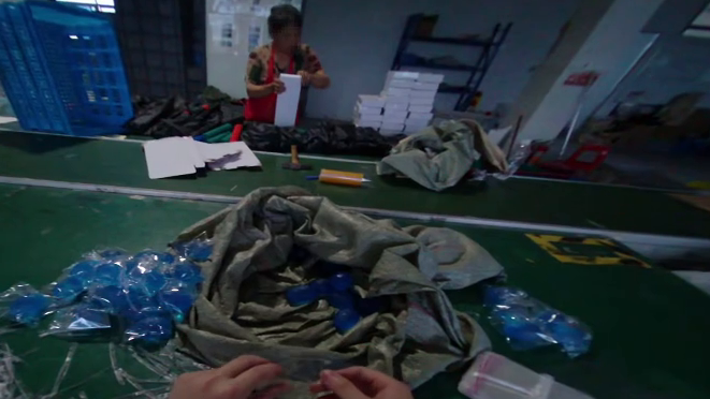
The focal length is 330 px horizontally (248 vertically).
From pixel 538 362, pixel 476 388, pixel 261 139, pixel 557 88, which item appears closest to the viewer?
pixel 476 388

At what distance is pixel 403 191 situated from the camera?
146.0 cm

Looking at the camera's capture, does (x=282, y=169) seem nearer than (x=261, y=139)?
Yes

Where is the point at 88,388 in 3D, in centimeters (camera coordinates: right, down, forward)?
(-34.2, 31.6, 30.3)

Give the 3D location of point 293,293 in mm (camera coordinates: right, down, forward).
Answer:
(-108, 228, 598)

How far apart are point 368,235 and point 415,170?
2.720 ft

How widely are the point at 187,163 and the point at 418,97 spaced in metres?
1.490

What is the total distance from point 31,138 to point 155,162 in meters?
0.683

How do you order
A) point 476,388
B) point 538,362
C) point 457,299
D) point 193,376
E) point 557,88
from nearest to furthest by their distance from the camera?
point 193,376, point 476,388, point 538,362, point 457,299, point 557,88

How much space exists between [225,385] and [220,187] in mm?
984

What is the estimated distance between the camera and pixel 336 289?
2.031 ft

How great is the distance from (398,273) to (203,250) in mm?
373

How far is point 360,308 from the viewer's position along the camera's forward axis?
591 mm

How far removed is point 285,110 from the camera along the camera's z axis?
2202mm

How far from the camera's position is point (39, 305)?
1.352ft

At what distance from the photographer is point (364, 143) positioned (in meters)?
1.876

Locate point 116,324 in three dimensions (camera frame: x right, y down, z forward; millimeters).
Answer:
(-361, 242, 404)

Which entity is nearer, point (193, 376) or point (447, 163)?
point (193, 376)

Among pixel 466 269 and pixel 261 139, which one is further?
pixel 261 139

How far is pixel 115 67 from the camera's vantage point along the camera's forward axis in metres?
1.598

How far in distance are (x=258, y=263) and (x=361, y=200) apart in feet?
2.610

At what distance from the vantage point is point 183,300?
47.5 cm

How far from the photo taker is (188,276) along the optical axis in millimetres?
520
